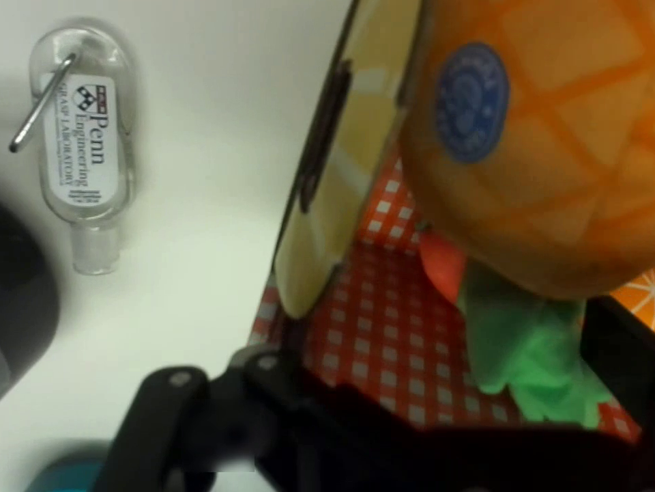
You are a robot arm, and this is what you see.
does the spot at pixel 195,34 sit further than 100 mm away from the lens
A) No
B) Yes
B) Yes
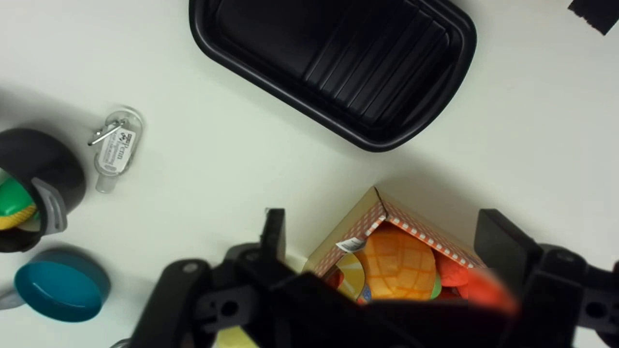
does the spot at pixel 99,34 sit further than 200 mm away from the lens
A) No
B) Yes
B) Yes
